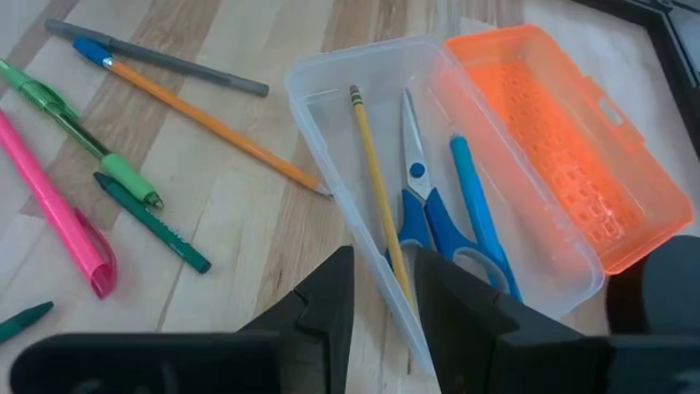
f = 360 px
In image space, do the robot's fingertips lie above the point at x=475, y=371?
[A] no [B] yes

B

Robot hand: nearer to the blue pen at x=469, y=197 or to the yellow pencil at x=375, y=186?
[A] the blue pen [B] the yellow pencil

B

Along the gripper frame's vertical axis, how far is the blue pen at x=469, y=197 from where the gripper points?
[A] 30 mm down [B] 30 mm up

A

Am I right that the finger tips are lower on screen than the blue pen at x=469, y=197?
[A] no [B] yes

B

